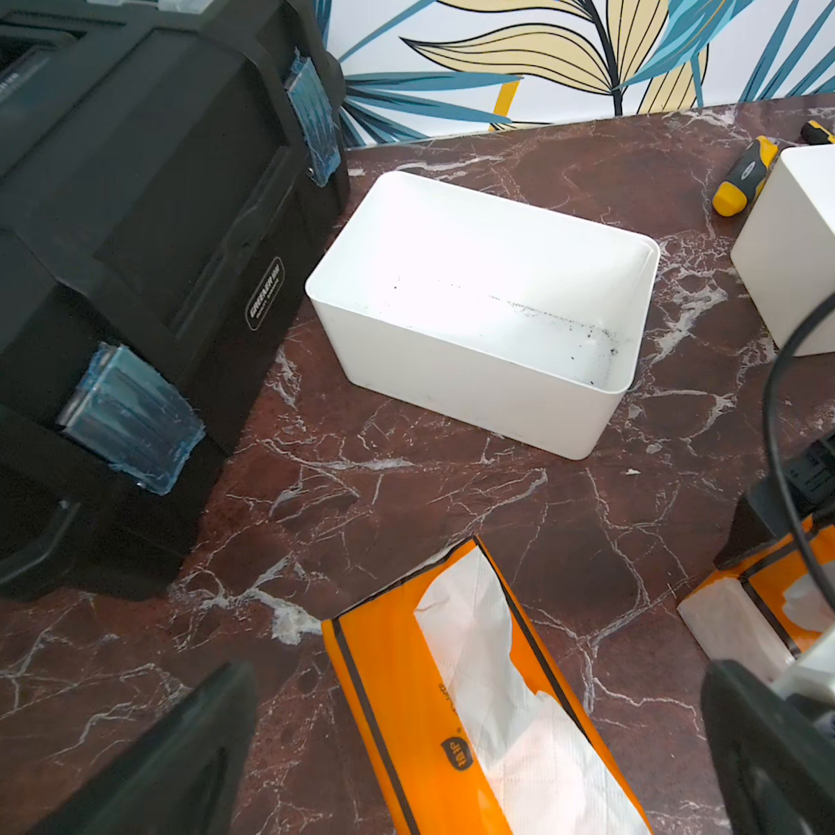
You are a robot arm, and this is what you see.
**Suppose a robot must pull the white tissue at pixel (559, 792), not push it, so it lines up with the image centre. Which side of the white tissue should the gripper hold, right or left?**
left

**To slide the white tissue toward the centre of the photo, which side of it should I push, right or left?**
right

